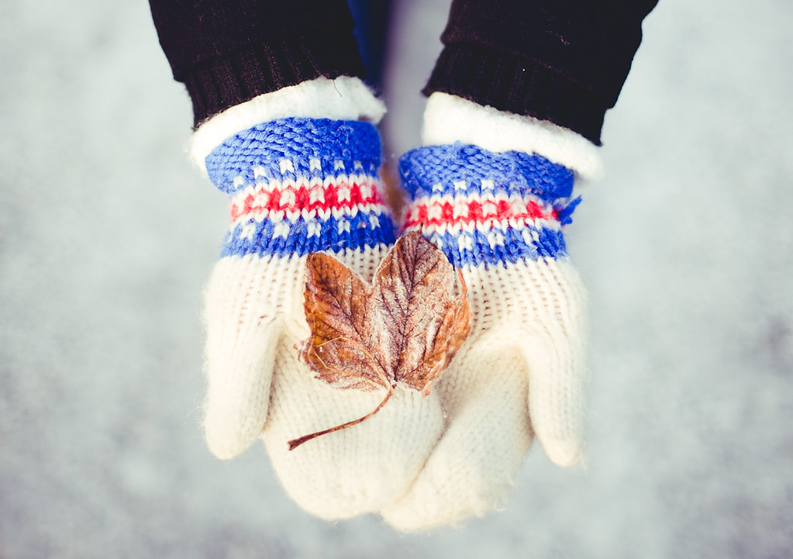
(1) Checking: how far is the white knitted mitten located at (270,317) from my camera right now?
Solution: 31 cm.
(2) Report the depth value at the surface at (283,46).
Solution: 33 cm.
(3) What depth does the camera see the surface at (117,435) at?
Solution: 47 cm.
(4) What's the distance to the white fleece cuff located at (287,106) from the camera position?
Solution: 33 cm.
